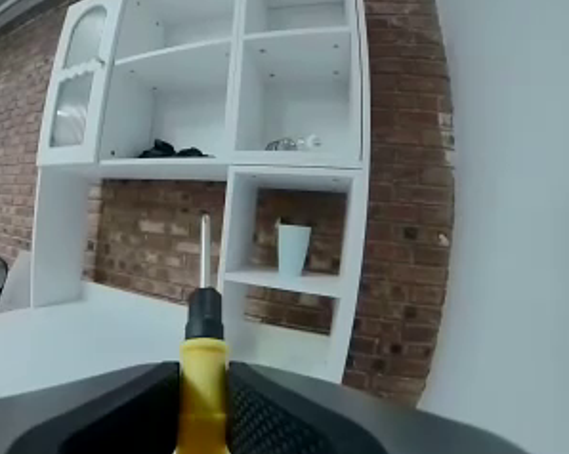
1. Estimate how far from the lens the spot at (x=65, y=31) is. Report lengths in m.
around 0.769 m
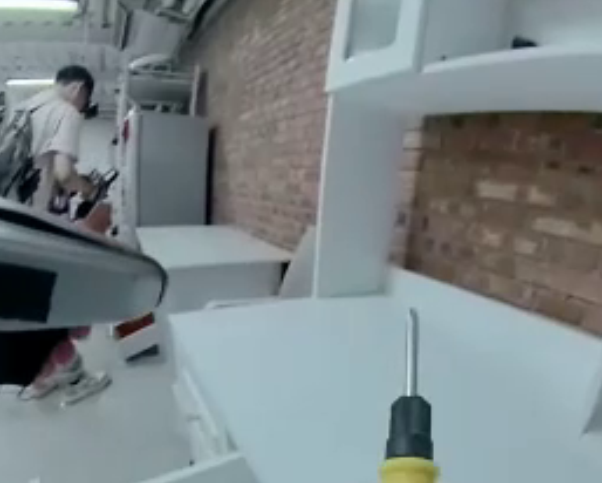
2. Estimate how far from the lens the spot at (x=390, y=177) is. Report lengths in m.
around 1.020 m
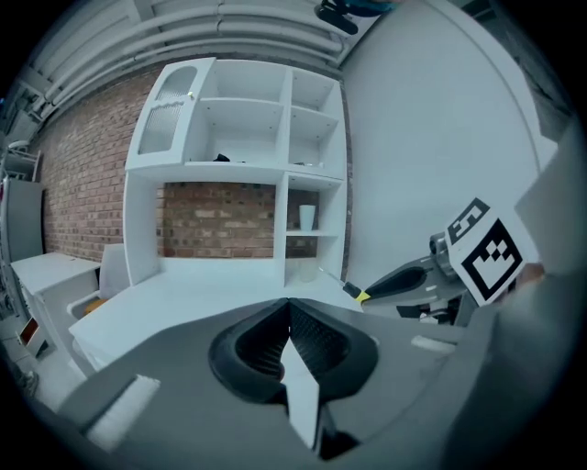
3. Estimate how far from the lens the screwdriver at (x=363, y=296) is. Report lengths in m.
around 0.179 m
